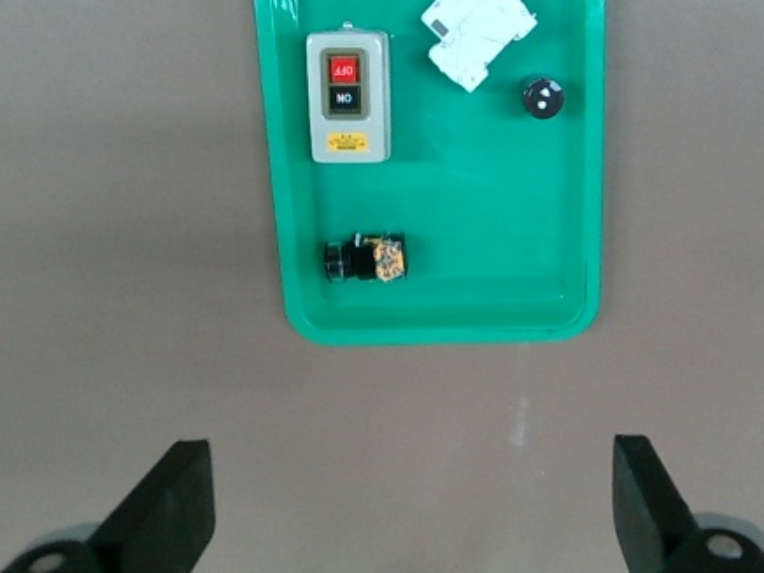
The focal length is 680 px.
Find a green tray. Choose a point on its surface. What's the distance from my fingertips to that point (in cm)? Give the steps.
Where the fingertips would meet: at (416, 450), depth ≈ 16.4 cm
Green tray: at (491, 190), depth ≈ 57.1 cm
Forward = object depth − fingertip depth = 57.1 − 16.4 = 40.7 cm
Right of the fingertips ≈ 3.7 cm
Down from the fingertips ≈ -6.5 cm
Distance = √(forward² + right² + down²) = √(40.7² + 3.7² + (-6.5)²) = 41.4 cm
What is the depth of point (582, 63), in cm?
52.3
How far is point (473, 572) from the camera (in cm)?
67.0
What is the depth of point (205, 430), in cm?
63.4
